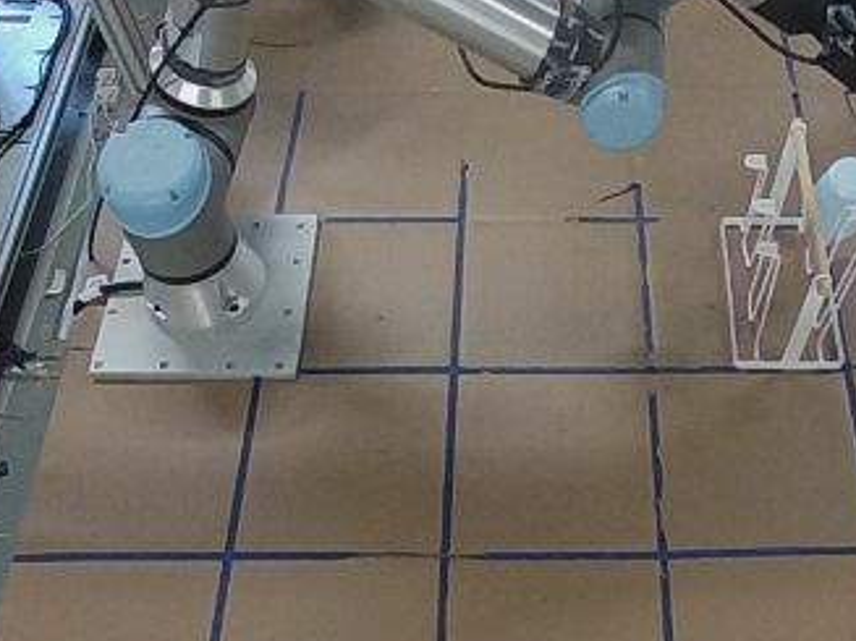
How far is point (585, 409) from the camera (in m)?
1.15
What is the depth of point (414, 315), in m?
1.22
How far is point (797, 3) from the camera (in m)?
0.92
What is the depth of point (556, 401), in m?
1.16
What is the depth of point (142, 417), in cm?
115.0
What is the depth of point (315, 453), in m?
1.13
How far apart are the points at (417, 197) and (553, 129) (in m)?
0.23
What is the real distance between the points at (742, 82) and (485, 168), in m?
0.41
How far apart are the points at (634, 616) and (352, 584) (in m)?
0.31
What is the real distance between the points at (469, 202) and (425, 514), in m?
0.46
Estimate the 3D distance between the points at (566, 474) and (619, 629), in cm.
19.0
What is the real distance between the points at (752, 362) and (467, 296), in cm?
36.9
